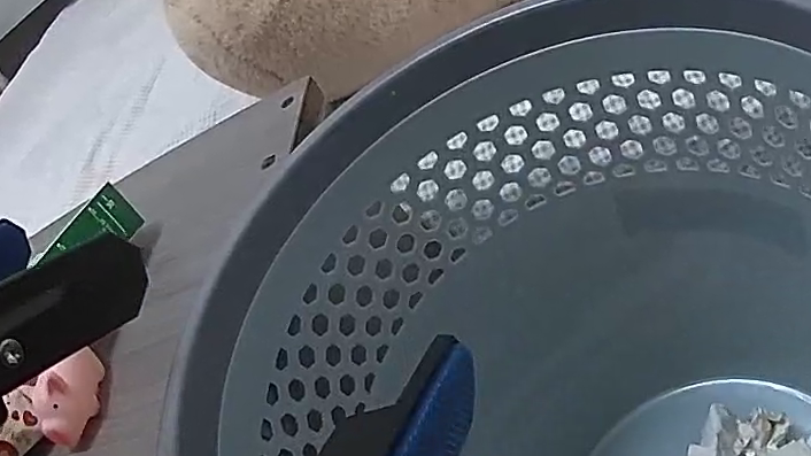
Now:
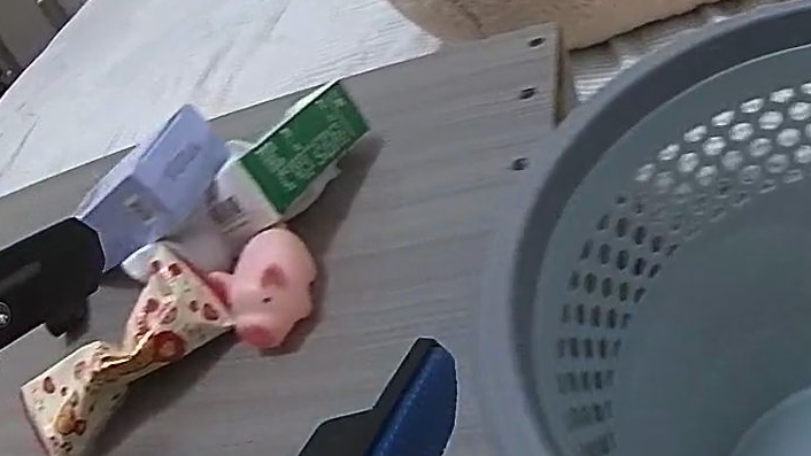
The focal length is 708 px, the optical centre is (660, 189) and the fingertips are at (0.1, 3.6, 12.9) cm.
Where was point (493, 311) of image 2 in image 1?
[170, 411]
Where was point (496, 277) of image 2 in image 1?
[177, 373]
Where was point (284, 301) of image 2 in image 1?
[69, 405]
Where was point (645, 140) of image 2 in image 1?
[344, 198]
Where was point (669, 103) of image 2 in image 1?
[366, 153]
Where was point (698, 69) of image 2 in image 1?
[393, 111]
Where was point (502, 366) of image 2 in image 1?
out of view
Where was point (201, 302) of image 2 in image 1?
[21, 411]
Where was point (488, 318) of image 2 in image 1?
[172, 416]
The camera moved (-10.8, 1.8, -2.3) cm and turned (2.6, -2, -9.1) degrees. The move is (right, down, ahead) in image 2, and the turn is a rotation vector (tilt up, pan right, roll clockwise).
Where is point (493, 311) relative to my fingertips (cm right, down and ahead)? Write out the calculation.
In image 1: (170, 411)
Lens distortion: too large to triangulate
Estimated depth ≈ 20.1 cm
Right of the camera ≈ -4.9 cm
Down from the camera ≈ 3.6 cm
From the fingertips = (right, down, depth) - fingertips = (-4.9, 3.6, 20.1) - (0.1, 3.6, 12.9) = (-5.0, 0.0, 7.2) cm
Between the fingers? no
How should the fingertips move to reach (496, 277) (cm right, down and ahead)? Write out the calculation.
In image 1: (177, 373)
Lens distortion: too large to triangulate
Estimated depth ≈ 21.0 cm
Right of the camera ≈ -5.0 cm
Down from the camera ≈ 2.7 cm
From the fingertips = (right, down, depth) - fingertips = (-5.0, 2.7, 21.0) - (0.1, 3.6, 12.9) = (-5.1, -0.9, 8.1) cm
Between the fingers? no
